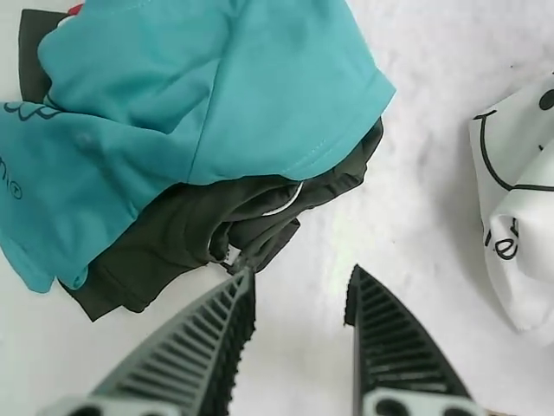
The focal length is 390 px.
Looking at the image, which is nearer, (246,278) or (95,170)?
(246,278)

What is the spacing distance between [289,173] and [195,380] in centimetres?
12.9

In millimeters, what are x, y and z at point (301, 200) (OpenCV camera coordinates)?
(14, -5, 232)

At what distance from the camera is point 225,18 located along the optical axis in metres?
0.194

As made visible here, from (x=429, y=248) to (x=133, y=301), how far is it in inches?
7.62

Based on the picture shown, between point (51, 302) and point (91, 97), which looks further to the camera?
point (51, 302)

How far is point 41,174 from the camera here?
22.3cm

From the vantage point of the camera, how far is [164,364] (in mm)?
87

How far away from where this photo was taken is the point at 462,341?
9.73 inches

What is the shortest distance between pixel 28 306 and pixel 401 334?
0.313 m

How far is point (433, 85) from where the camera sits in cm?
23.5

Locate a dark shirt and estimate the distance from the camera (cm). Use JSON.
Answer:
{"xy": [190, 233], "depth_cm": 22.4}

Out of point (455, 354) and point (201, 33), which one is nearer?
point (201, 33)

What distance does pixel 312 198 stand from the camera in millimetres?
240

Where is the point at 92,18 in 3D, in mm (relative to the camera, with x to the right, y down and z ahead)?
(-94, -97, 200)

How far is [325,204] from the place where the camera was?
254 millimetres

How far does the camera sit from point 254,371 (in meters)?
0.275

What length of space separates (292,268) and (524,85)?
6.95 inches

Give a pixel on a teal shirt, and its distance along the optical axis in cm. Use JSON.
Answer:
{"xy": [200, 96], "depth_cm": 18.6}
